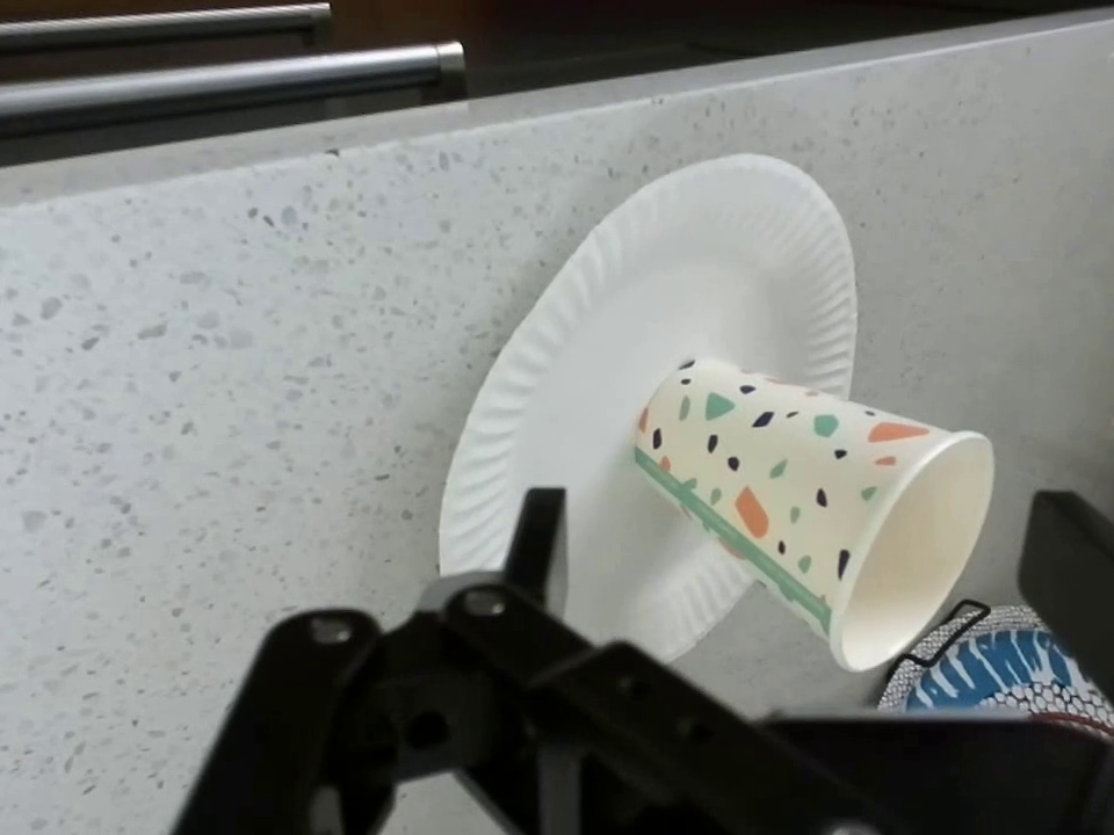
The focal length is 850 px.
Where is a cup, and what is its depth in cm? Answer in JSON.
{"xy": [834, 488], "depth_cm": 26.3}
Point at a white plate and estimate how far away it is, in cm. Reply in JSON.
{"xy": [710, 270], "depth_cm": 32.0}
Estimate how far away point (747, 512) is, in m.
0.286
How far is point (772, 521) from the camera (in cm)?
27.8
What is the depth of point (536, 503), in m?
0.148
